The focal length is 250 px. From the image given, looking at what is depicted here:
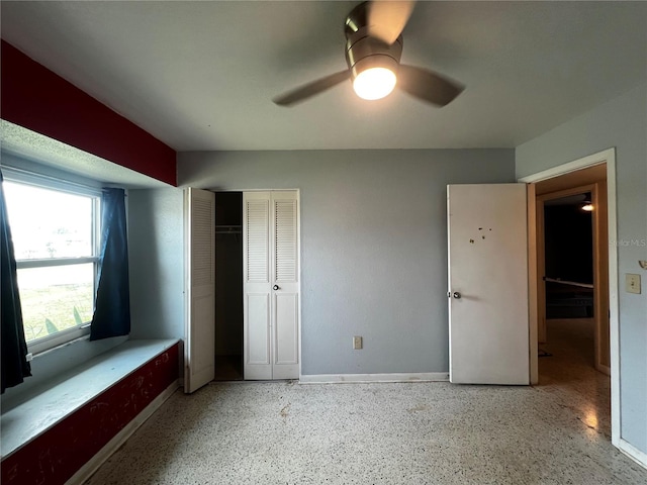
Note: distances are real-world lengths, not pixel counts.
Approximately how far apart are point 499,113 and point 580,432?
7.98 feet

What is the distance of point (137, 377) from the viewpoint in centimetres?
201

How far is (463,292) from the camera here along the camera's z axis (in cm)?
248

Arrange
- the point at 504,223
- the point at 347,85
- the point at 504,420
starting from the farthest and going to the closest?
the point at 504,223, the point at 504,420, the point at 347,85

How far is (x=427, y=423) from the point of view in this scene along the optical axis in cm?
197

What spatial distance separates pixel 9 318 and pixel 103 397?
0.73m

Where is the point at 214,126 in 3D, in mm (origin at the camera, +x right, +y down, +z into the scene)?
(-890, -948, 2082)

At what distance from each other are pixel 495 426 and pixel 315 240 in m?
2.10

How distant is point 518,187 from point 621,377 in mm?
1631

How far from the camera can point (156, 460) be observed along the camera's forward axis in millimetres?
1663

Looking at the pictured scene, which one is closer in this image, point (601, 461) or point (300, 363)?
point (601, 461)

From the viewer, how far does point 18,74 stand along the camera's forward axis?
4.05 feet

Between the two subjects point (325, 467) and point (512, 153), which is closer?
point (325, 467)

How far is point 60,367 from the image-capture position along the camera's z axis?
6.27ft

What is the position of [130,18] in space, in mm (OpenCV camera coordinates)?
(-816, -948, 1077)

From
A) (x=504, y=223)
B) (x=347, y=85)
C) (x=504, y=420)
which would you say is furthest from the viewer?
(x=504, y=223)

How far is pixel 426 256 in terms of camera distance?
2611 mm

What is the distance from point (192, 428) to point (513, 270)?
3.10m

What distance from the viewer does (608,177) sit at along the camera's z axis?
1784 millimetres

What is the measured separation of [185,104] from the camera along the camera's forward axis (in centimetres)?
175

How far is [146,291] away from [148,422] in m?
1.15

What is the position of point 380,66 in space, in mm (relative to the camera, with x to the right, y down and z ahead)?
(232, -717, 1033)

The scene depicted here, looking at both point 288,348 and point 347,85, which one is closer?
point 347,85
